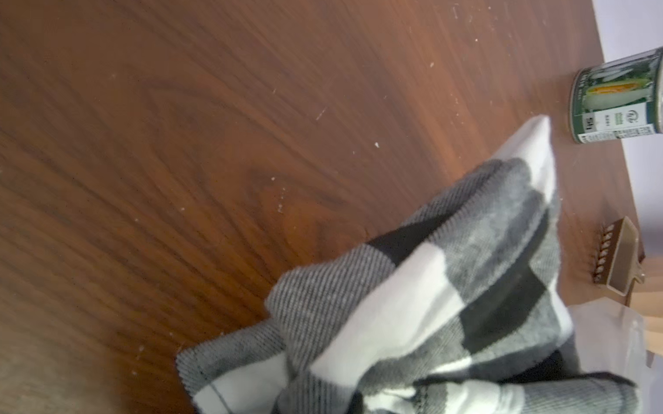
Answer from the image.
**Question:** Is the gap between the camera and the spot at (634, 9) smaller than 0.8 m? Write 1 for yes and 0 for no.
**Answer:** 1

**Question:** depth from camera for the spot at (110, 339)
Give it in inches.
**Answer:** 4.2 in.

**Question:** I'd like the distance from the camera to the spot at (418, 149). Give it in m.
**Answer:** 0.207 m.

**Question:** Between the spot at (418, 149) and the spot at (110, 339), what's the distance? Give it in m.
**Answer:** 0.197 m.

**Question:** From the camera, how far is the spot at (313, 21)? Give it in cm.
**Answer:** 15.1 cm.

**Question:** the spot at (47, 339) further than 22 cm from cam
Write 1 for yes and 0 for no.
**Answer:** 0

